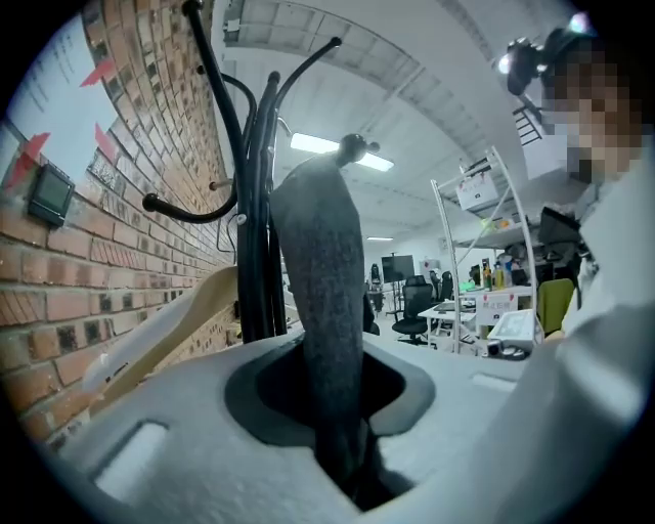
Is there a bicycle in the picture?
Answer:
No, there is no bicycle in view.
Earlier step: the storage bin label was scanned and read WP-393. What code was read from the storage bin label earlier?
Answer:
The storage bin label read WP-393.
Which is nearest the camera out of the spot at (429, 191) and the point at (318, 267)?
Answer:
the point at (318, 267)
Next, the distance between the point at (318, 267) and the spot at (215, 254).
Answer:
58.0 inches
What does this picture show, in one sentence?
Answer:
A fisheye view of a bright indoor workspace shows a black coat stand beside a brick wall, with office chairs, a white shelving rack and a person with a blurred face on the right.
Please identify which of the spot at (314, 297) and the spot at (193, 256) is nearest the camera.
Answer:
the spot at (314, 297)
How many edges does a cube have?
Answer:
A cube has twelve edges.
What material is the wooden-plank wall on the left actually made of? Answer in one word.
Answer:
Brick
Determine the distance from the spot at (429, 232) to the spot at (213, 350).
Answer:
219.1 inches
